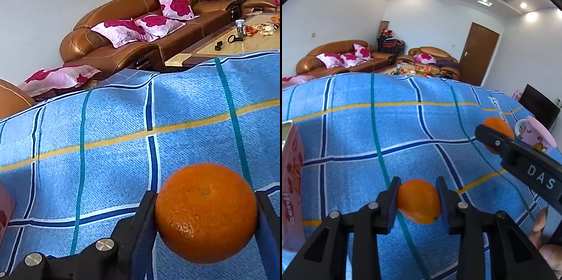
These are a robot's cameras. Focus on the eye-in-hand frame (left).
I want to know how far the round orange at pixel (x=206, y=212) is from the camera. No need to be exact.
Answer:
0.1 meters
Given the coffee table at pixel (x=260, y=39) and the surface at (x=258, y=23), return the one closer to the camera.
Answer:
the coffee table at pixel (x=260, y=39)
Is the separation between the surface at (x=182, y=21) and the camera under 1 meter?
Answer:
no
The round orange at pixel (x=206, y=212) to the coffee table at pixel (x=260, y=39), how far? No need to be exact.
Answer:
1.5 meters
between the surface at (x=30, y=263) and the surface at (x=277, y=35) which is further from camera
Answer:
the surface at (x=277, y=35)
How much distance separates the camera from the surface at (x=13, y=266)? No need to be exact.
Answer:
0.2 meters
